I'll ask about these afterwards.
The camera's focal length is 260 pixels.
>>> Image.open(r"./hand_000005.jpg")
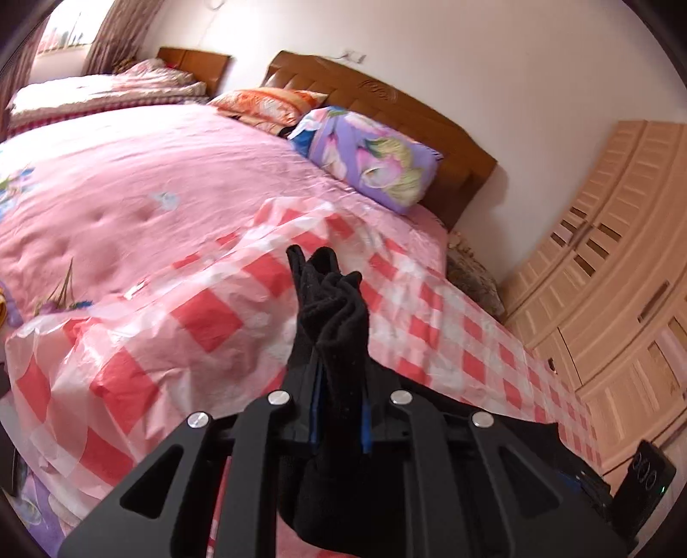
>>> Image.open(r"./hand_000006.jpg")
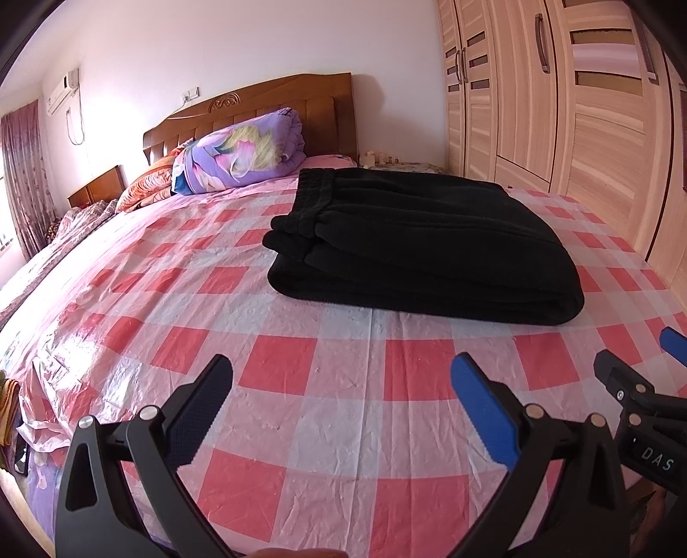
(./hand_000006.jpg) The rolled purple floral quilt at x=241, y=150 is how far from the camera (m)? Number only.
1.092

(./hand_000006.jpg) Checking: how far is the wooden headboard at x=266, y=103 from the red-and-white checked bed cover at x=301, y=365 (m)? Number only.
1.831

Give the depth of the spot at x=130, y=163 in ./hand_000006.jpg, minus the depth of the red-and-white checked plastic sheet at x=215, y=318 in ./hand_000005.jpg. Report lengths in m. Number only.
1.560

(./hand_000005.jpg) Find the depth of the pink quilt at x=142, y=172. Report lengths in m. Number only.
0.498

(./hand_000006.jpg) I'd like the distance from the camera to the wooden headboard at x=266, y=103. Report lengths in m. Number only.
1.430

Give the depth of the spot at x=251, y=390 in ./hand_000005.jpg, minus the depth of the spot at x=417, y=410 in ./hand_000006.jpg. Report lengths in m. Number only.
0.058

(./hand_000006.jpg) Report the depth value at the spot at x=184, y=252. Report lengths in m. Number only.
0.404

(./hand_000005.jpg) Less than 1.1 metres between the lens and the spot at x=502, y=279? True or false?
false

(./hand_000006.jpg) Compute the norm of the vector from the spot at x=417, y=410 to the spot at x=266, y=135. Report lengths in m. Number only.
1.288

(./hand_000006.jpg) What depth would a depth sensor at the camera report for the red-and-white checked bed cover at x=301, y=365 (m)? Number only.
0.207

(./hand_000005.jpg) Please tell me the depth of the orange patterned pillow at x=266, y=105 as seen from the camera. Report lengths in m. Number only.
1.189

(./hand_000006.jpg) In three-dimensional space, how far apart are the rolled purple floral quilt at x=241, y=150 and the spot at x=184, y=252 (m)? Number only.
0.925

